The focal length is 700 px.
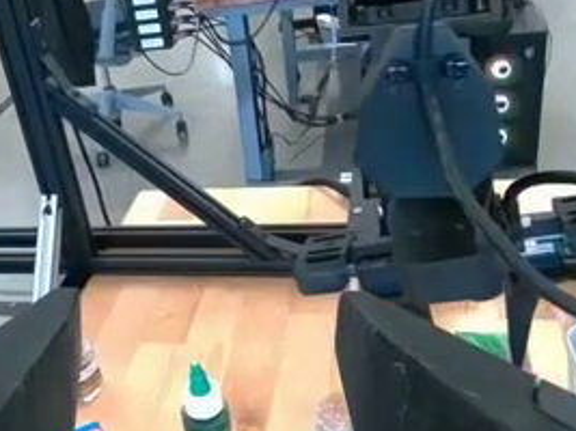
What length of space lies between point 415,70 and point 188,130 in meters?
2.855

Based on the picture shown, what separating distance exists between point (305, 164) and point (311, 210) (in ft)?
4.513

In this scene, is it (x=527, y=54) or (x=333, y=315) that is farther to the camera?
(x=527, y=54)

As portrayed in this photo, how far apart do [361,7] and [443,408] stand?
0.324 metres

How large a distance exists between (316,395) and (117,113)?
2784mm

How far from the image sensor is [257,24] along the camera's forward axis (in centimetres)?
192.1

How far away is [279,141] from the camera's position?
2.363m

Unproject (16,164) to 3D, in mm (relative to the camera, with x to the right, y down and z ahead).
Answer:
(-1202, -225, 2943)

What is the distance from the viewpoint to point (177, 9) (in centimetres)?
198.8

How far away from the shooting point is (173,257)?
77.8cm

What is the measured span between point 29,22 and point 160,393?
0.376 metres

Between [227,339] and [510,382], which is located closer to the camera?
[510,382]

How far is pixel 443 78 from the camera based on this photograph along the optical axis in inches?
12.28

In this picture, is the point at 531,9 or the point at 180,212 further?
the point at 531,9

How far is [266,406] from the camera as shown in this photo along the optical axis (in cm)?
60.3

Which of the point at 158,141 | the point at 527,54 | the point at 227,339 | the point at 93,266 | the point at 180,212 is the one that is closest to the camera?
the point at 227,339

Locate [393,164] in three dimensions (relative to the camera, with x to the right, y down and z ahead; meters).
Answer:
(0.045, -0.023, 0.327)

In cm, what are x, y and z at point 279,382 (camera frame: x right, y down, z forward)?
(-1.0, 14.6, 62.7)

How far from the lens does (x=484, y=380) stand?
3.13 inches

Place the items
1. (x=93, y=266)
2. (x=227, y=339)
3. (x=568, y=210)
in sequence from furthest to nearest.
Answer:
(x=93, y=266) → (x=227, y=339) → (x=568, y=210)

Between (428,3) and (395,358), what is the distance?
0.810 feet

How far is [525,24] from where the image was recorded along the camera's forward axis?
7.778 feet

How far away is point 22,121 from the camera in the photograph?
689 mm
